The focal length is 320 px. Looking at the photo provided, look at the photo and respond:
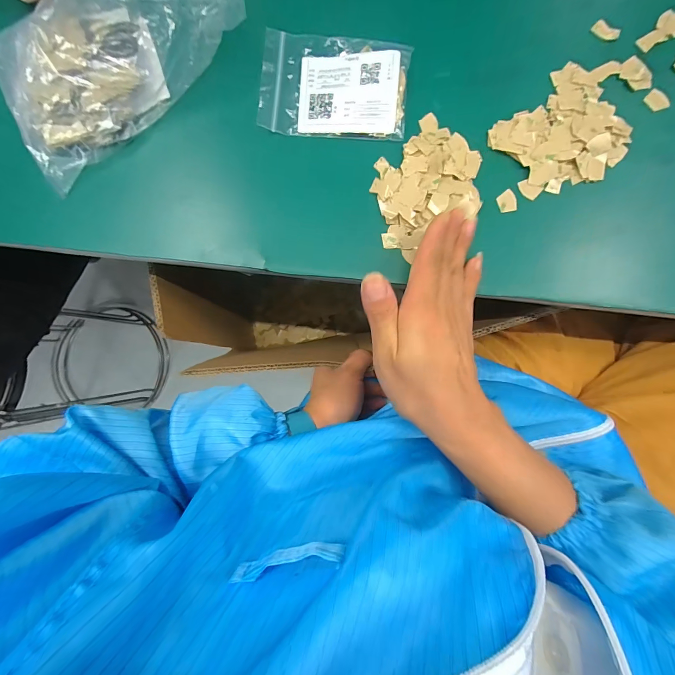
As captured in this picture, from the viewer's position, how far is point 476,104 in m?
0.263

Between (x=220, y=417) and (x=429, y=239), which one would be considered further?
(x=220, y=417)

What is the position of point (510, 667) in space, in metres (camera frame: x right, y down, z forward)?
(0.054, 0.103, 0.101)

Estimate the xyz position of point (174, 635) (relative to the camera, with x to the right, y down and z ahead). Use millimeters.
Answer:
(-61, 112, 121)

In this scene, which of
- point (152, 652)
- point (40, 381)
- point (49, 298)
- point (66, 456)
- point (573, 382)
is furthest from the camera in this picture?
point (40, 381)

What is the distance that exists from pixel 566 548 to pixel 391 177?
0.280 metres

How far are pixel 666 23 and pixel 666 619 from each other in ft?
1.355

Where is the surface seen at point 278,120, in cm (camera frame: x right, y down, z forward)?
(-4.9, -18.2, 27.1)

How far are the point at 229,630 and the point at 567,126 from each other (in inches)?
14.71

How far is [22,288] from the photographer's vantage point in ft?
1.694

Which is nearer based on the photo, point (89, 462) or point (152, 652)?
point (152, 652)

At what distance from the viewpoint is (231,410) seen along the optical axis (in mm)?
256

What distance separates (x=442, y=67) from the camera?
26.6 cm

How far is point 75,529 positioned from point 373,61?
1.164 ft

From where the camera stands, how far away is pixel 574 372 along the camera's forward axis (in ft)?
1.216

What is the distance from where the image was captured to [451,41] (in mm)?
265

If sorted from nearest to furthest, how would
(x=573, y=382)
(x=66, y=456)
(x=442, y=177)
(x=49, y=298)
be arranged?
(x=66, y=456) → (x=442, y=177) → (x=573, y=382) → (x=49, y=298)

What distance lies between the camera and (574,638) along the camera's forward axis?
0.149m

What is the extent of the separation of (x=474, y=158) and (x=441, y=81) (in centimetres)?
7.2

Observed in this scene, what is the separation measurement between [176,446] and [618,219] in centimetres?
86.5

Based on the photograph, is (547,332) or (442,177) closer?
(442,177)

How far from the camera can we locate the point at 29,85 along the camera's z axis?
259 millimetres

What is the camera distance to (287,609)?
125 mm
